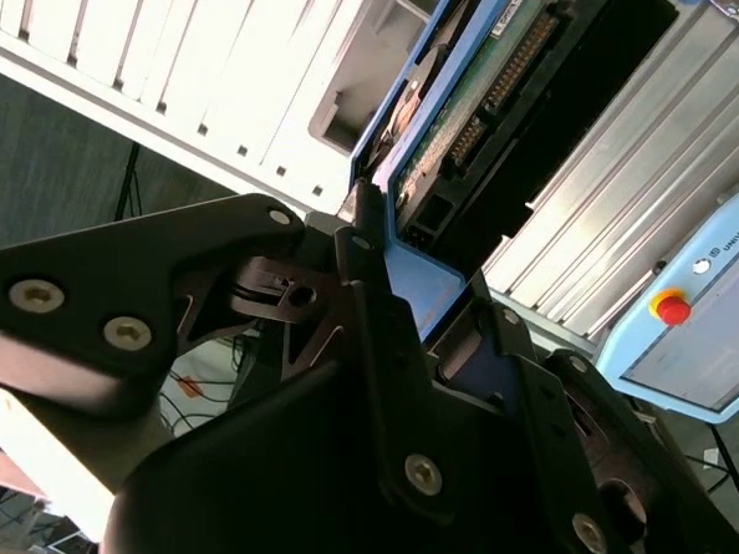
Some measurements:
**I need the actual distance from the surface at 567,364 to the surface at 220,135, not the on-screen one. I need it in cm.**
Roughly 41.6 cm.

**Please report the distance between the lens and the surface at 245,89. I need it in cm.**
Roughly 43.5 cm.

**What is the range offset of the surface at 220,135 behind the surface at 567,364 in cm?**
The gap is 33.9 cm.

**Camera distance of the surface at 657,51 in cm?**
The camera is 41.4 cm from the surface at 657,51.

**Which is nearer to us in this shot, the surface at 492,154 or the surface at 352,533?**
The surface at 352,533.

